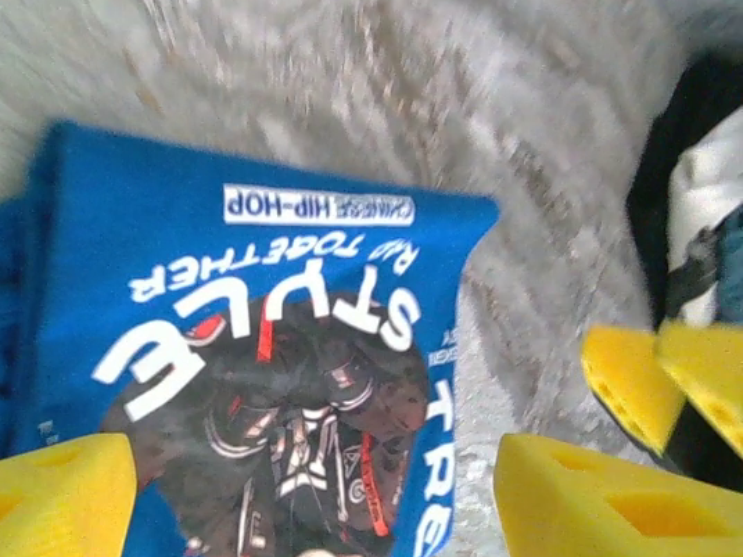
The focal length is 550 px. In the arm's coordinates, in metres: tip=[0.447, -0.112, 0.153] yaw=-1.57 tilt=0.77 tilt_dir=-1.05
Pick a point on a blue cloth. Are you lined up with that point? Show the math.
Blue cloth: at (2, 306)
Spot straight below the gripper: (99, 346)
Error right in the image ≈ -0.026 m
Error up in the image ≈ 0.015 m
Image right, in the arm's axes = (cos(yaw), sin(yaw)) = (cos(-1.57), sin(-1.57)) = (0.001, -1.000)
Image up, in the arm's axes = (-sin(yaw), cos(yaw)) = (1.000, 0.001)
Move = error right * image right + error up * image up = -0.026 * (0.001, -1.000) + 0.015 * (1.000, 0.001) = (0.015, 0.026) m
New position = tip + move = (0.447, -0.112) + (0.015, 0.026) = (0.462, -0.086) m
Distance to move = sqrt(0.015^2 + 0.026^2) = 0.030 m
Lined up (within 0.02 m)? 0.030 >= 0.02, so no
